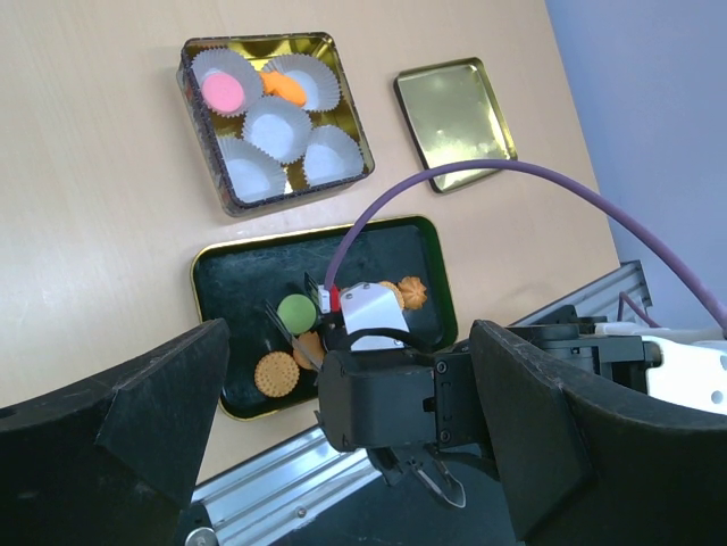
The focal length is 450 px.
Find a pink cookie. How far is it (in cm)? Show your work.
Pixel: (223, 93)
Opposite edges: (207, 77), (238, 108)
Span in pixels = √((238 − 207)² + (108 − 77)²) = 44 px
Real span ≈ 4.4 cm
Distance = focal length × real span ÷ span in pixels = 450 × 4.4 ÷ 44 = 45.0 cm
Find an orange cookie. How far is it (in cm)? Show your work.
Pixel: (276, 372)
Opposite edges: (260, 390), (292, 358)
Span in pixels = √((292 − 260)² + (390 − 358)²) = 45 px
Real span ≈ 4.7 cm
Distance = focal length × real span ÷ span in pixels = 450 × 4.7 ÷ 45 = 47.0 cm
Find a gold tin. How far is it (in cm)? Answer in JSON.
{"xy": [456, 122], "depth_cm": 64.8}
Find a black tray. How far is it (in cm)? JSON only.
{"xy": [241, 273], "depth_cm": 47.7}
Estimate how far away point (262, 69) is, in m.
0.492
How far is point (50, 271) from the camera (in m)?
0.397
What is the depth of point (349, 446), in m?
0.234
